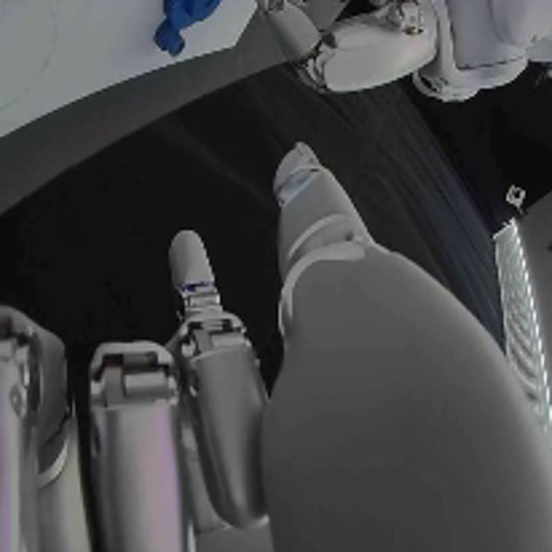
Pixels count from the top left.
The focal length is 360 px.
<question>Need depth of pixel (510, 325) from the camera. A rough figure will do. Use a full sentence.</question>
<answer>The distance from the camera to pixel (510, 325) is 1.94 m.</answer>
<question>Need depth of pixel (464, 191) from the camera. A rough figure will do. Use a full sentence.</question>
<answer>The distance from the camera to pixel (464, 191) is 2.55 m.</answer>
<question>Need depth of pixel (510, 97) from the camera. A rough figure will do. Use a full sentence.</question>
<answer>The distance from the camera to pixel (510, 97) is 2.23 m.</answer>
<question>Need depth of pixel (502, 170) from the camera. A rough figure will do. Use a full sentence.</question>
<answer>The distance from the camera to pixel (502, 170) is 2.40 m.</answer>
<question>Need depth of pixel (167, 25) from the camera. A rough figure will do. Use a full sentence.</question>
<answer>The distance from the camera to pixel (167, 25) is 0.26 m.</answer>
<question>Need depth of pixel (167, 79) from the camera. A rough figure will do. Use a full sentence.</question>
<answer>The distance from the camera to pixel (167, 79) is 0.35 m.</answer>
